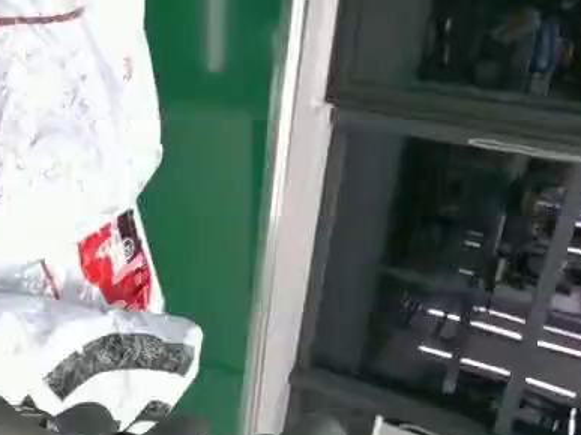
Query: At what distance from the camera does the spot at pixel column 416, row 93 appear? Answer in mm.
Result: approximately 2599 mm
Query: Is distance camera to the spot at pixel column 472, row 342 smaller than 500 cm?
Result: yep
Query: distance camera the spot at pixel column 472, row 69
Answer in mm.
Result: approximately 2563 mm
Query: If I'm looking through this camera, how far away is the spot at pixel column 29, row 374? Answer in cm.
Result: approximately 33.1 cm
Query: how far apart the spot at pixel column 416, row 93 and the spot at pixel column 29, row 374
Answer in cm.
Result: approximately 240.9 cm
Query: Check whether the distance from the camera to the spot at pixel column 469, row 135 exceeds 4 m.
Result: nope
